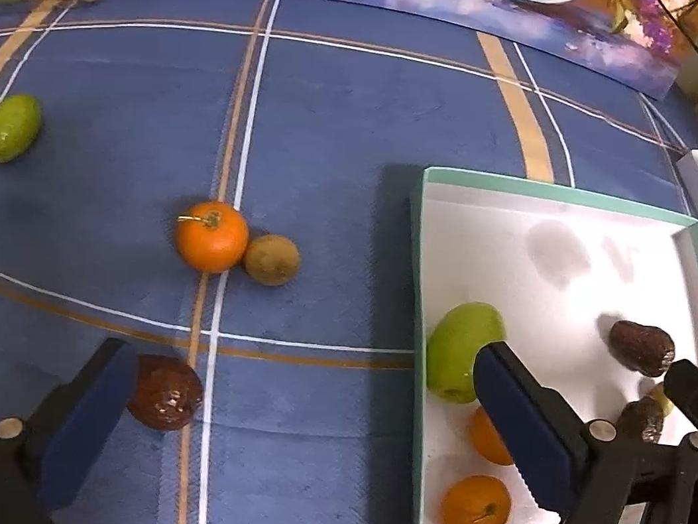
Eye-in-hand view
- If the robot collected items in top-down order as shown in the photo, which of the green lime or the kiwi would be collected earlier?
- the green lime
- To push the green apple away from the dark avocado, which side of the green apple does my hand go on, right or left, from the camera's view?
- left
- Suppose the kiwi was accidentally set down in the green lime's spot. To return it, should it go left or right in this view?
- right
- If you faced the camera, which of your ears, left or right, would be nearer to the green lime?
- right
- Which way should a wrist camera swing, right or left, to re-center its view from the green apple to the dark avocado?
- left
